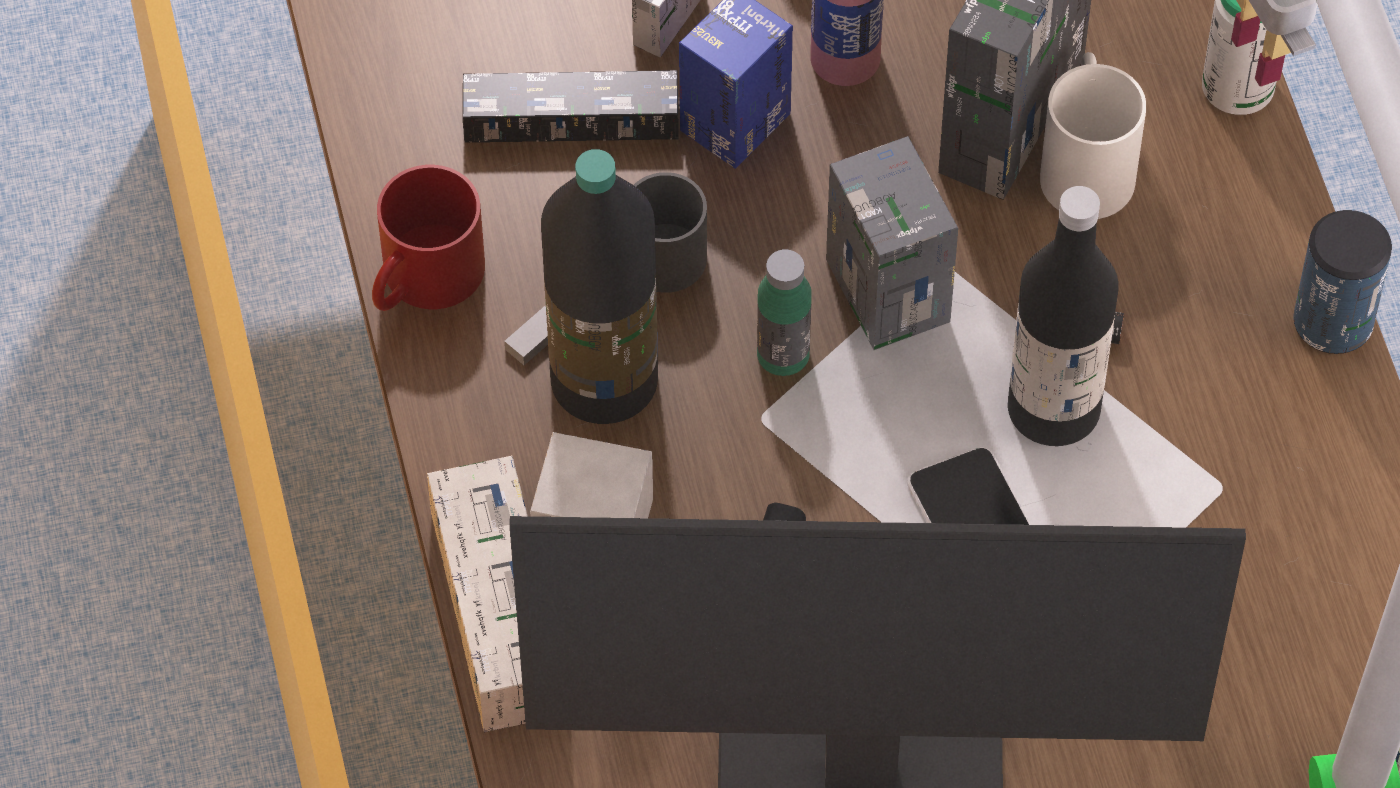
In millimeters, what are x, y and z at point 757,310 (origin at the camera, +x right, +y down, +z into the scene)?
(46, -67, 3607)

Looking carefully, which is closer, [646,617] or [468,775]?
[646,617]

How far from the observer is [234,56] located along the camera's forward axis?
458.1 cm

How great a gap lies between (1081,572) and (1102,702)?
0.660 ft

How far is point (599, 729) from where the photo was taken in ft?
11.007

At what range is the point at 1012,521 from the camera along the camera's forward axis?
11.725 ft

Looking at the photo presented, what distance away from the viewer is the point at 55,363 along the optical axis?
14.414 feet

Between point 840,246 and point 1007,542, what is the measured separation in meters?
0.607

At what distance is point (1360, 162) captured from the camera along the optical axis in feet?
14.796

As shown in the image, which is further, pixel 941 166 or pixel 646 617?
pixel 941 166

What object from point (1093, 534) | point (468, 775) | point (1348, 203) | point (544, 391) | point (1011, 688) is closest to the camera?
point (1093, 534)

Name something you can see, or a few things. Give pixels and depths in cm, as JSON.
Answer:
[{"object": "bottle", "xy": [1064, 329], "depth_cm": 346.5}]

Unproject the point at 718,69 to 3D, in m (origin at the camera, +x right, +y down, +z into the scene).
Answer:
(0.015, -0.265, 3.655)

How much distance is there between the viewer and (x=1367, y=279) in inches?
140.37

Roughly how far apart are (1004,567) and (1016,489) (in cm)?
47.9

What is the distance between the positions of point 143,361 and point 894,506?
1.074 meters

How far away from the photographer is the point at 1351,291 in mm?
3577

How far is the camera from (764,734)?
11.406ft
